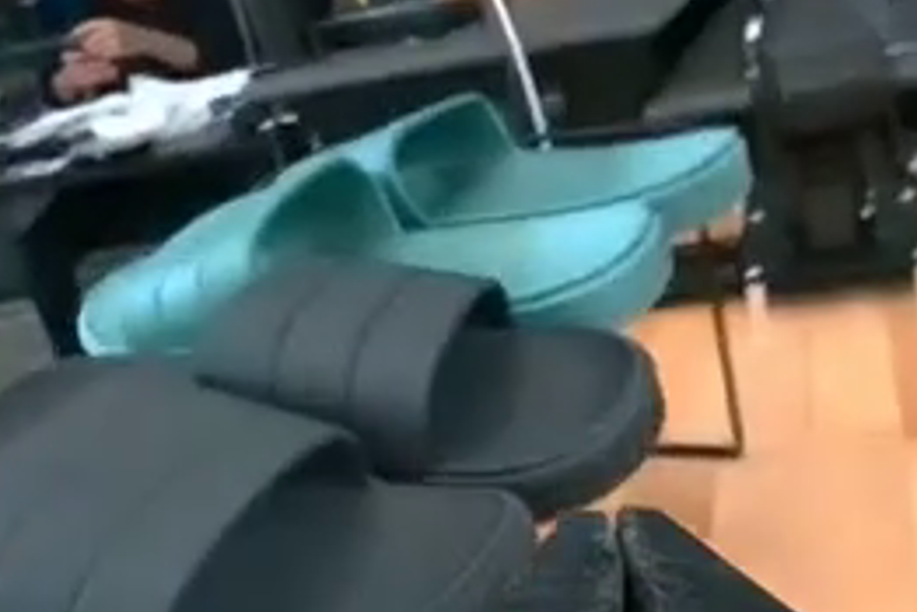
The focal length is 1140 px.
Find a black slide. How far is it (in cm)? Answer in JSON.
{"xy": [372, 344], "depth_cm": 30.1}
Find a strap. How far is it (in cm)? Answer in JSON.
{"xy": [99, 512], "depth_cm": 24.3}
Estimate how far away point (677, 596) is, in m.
0.08
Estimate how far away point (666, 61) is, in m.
1.08
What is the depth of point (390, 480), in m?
0.29
